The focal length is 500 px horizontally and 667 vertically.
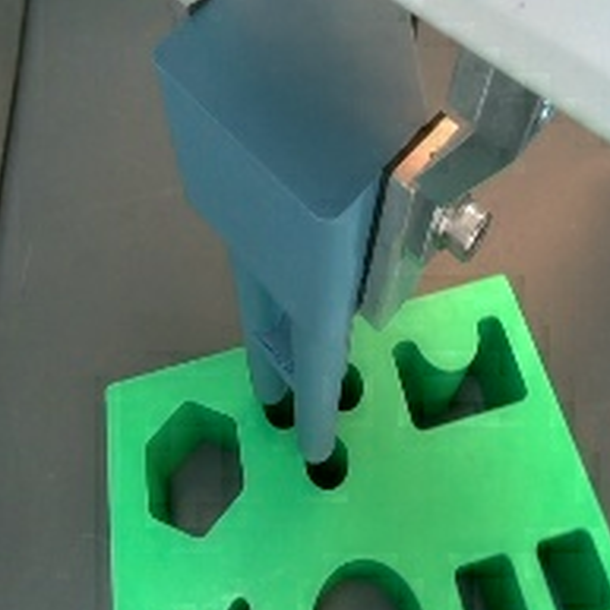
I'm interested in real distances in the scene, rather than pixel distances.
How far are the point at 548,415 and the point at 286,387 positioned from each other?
0.134 m

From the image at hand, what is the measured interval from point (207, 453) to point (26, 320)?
154 mm

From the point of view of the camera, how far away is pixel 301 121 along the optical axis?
12.5cm

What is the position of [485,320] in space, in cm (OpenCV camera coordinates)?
(9.9, 0.7, 28.4)

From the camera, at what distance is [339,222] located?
11.5cm

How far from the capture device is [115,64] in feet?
1.415

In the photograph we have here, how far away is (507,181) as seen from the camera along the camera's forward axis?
38.2 centimetres

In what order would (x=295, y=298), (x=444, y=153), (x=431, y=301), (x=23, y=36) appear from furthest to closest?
(x=23, y=36)
(x=431, y=301)
(x=295, y=298)
(x=444, y=153)

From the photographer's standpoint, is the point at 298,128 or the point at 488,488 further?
the point at 488,488

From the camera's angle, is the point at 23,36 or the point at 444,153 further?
the point at 23,36

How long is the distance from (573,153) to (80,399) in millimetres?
383

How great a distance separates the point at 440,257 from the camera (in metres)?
0.356

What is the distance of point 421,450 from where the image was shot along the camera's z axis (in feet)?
0.828

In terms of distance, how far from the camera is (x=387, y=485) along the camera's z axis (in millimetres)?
246

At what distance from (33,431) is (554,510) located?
0.979 feet

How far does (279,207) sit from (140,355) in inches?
9.13

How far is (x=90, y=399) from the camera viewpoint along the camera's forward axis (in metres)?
0.312

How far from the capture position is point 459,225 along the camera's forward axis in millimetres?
112

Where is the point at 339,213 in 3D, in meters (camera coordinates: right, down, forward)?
(0.008, -0.016, 0.115)

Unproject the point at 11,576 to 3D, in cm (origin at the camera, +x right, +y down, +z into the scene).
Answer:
(-17.0, 11.8, 27.0)

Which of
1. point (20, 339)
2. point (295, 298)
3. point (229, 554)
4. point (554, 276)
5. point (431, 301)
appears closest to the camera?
point (295, 298)

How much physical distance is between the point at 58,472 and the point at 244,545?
0.138 metres

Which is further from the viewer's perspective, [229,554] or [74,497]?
[74,497]
